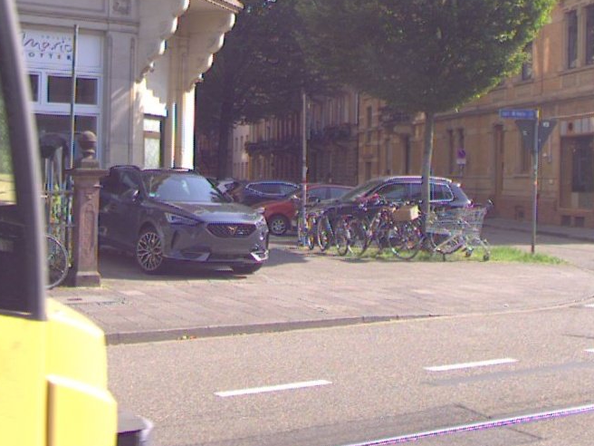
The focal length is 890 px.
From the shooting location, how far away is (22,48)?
162 inches

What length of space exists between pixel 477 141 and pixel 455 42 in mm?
23794

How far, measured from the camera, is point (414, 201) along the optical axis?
738 inches

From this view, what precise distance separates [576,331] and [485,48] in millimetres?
8203

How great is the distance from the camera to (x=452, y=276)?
583 inches

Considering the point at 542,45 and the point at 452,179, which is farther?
the point at 452,179

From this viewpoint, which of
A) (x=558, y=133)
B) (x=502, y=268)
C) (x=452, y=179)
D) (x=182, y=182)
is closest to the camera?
(x=182, y=182)

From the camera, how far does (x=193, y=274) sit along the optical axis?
2805 millimetres

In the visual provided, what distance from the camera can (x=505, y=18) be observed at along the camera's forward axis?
56.7 ft

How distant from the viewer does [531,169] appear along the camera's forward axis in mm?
35093

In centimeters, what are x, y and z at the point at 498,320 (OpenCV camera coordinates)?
(227, 106, 1052)

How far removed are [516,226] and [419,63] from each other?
15.8 metres

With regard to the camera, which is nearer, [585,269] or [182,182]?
[182,182]

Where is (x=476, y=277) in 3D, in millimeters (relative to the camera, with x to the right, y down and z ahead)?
(2859, 830, 14807)

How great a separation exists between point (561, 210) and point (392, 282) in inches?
820

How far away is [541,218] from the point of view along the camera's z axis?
34029mm

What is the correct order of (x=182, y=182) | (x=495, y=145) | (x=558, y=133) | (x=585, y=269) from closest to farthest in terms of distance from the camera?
(x=182, y=182) → (x=585, y=269) → (x=558, y=133) → (x=495, y=145)

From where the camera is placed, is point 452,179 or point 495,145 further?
point 452,179

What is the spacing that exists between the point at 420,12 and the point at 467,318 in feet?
25.9

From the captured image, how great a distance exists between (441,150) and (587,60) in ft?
44.3

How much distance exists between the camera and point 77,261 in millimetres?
2351

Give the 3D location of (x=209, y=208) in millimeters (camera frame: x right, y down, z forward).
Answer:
(-300, -51, 3024)

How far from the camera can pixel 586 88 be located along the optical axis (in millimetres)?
30951
